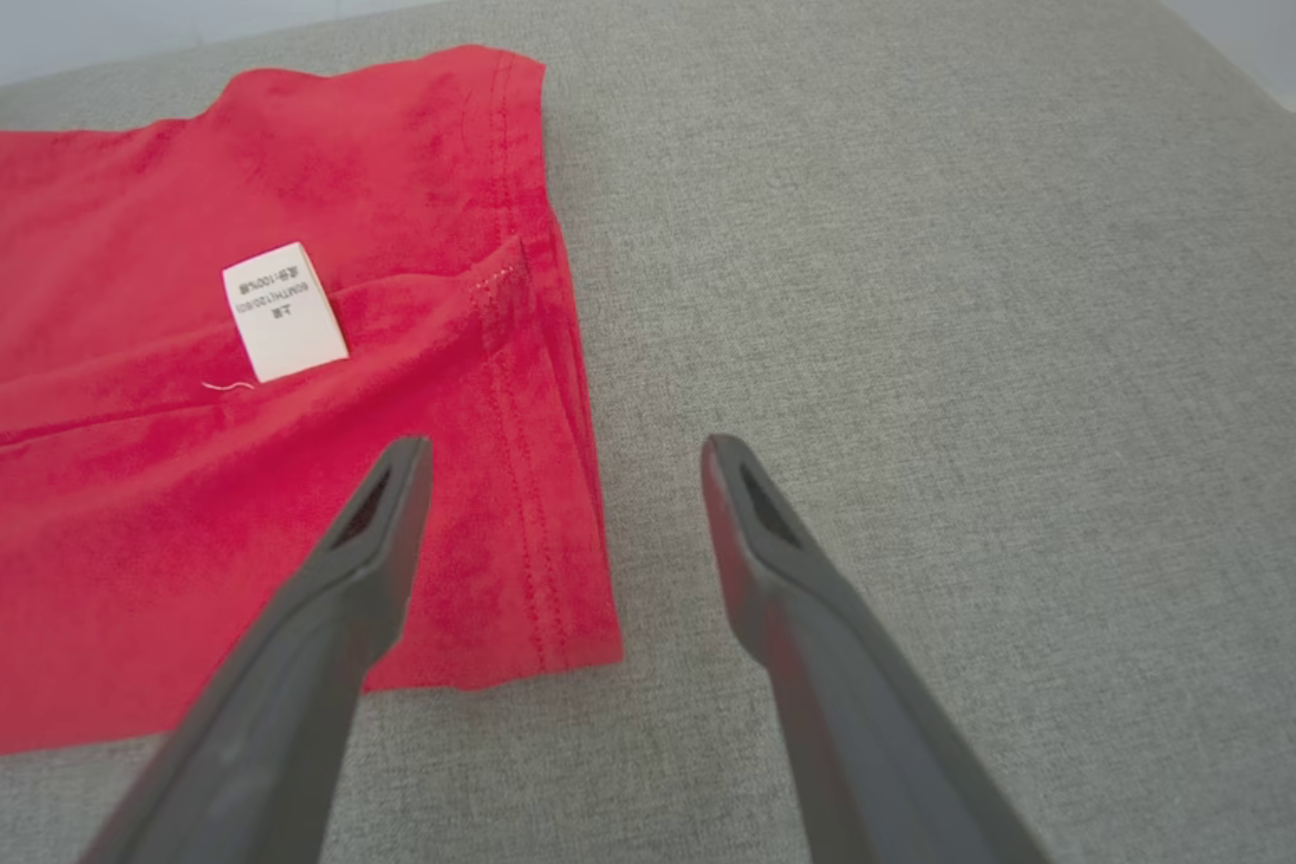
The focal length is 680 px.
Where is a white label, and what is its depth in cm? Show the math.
Pixel: (280, 308)
Edge pixels: (262, 256), (304, 369)
Size in pixels = sqrt((304 - 262)^2 + (369 - 256)^2) = 121 px
Real size: about 3.1 cm
Depth = focal length * real size / size in pixels = 680 * 3.1 / 121 = 17.4 cm
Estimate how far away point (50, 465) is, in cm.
17.9
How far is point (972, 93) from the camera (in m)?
0.256
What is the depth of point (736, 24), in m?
0.292
